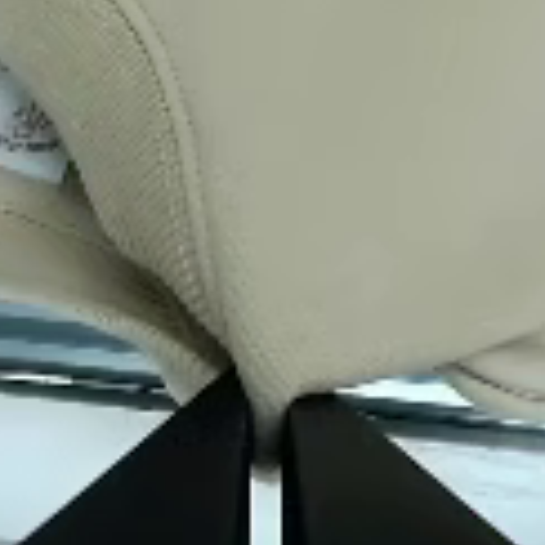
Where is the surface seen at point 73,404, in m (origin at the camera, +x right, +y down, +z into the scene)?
(-0.079, 0.053, 0.407)

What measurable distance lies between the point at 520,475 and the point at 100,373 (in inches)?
6.59

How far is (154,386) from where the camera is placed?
1.320 ft

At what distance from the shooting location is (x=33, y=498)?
16.49 inches

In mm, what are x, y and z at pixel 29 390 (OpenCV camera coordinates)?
(-97, 47, 407)

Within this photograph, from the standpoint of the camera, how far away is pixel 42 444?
41.3cm

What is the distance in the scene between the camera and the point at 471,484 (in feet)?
1.296

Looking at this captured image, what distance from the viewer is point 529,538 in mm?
396

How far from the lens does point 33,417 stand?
41.1 centimetres

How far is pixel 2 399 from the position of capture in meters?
0.411

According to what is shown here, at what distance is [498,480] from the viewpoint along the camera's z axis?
39.3 cm

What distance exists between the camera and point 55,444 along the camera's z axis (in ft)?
1.352

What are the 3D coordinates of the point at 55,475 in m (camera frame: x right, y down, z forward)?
(-0.088, 0.083, 0.415)
